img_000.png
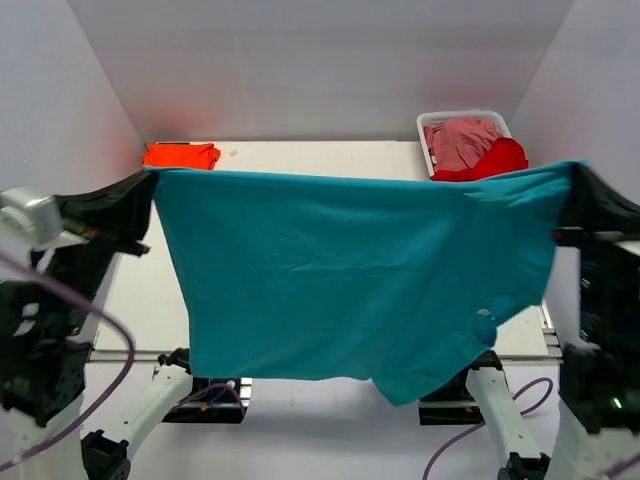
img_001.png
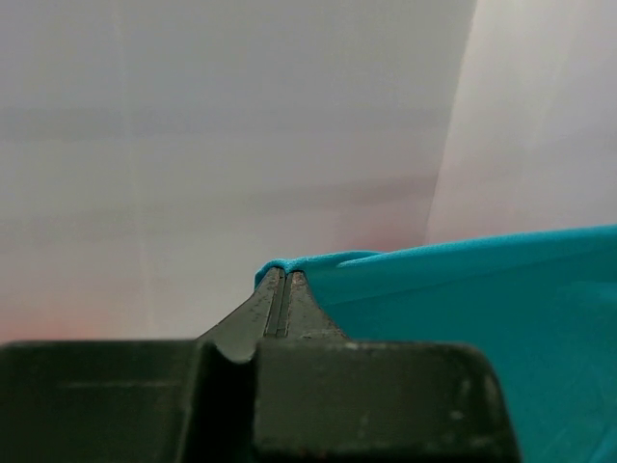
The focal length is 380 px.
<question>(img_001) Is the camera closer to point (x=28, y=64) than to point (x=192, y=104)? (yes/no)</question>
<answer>yes</answer>
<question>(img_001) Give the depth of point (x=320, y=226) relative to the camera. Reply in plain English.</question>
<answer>It's about 98.1 cm away.</answer>
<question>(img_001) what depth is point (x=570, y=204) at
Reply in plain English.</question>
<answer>It's 81.2 cm away.</answer>
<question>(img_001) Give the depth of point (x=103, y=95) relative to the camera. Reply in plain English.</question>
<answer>Roughly 64.0 cm.</answer>
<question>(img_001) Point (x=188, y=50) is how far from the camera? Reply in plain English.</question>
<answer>Point (x=188, y=50) sits about 67.4 cm away.</answer>
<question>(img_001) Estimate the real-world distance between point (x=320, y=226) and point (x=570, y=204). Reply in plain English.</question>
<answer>56.1 cm</answer>
